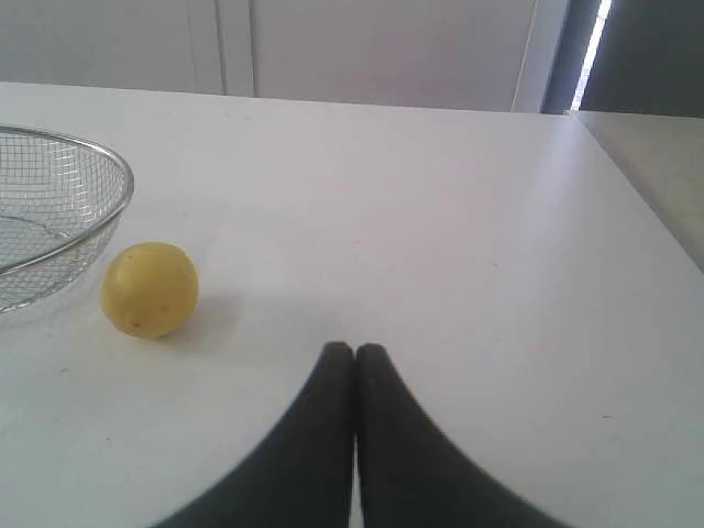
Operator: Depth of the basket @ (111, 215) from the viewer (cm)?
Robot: About 38.0 centimetres.
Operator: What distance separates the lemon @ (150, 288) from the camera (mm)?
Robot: About 320 millimetres.
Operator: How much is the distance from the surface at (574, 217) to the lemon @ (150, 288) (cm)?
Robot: About 38.6 centimetres.
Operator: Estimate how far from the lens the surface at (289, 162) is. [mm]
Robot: About 585 millimetres.
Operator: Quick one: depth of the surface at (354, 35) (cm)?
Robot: About 114.0 centimetres.
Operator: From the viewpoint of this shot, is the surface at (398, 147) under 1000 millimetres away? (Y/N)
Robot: Y.
